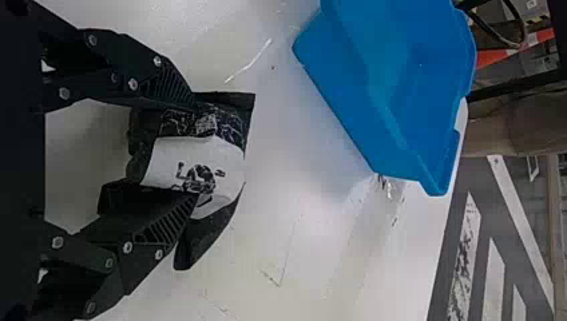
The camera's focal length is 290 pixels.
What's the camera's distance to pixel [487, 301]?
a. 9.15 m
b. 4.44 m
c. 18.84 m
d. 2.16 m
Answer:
d.
